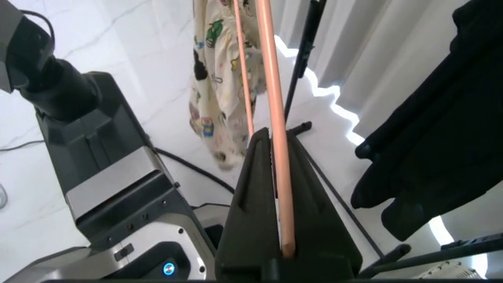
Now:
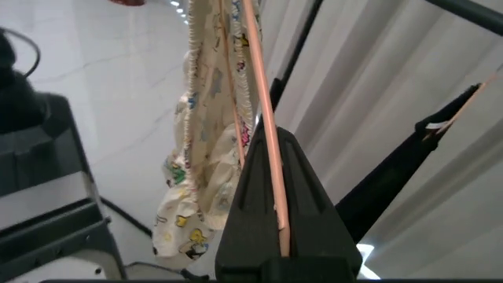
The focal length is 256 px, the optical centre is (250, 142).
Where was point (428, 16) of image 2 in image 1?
out of view
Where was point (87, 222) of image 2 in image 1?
[161, 190]
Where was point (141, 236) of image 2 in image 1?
[203, 178]
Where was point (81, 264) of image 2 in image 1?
[166, 226]
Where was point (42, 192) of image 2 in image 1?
[118, 170]
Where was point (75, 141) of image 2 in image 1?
[130, 117]
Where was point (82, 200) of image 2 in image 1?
[152, 172]
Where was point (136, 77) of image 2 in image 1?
[163, 24]
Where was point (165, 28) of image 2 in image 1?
out of view
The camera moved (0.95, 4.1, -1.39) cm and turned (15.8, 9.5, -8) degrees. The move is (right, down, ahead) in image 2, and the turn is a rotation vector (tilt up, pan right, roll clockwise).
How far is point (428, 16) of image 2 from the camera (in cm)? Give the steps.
Same point in image 1: out of view, so can't triangulate
Estimated depth ≈ 83.2 cm
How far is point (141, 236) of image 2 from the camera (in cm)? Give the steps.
Same point in image 1: (203, 178)
Lens distortion: small
Corrected for the turn = (203, 178) rotated by (-15.8, -9.5, 8) degrees = (141, 247)
Disparity in y = 247 - 236 = 11 px
Pixels from centre = 247 - 142 = 105 px
Depth = (focal length · move down - pixels from centre · move ahead) / disparity = (256 · 4.1 - 105 · (-1.39)) / 11 = (1049.6 - (-145.95)) / 11 = 1195.55 / 11 = 108.7 cm
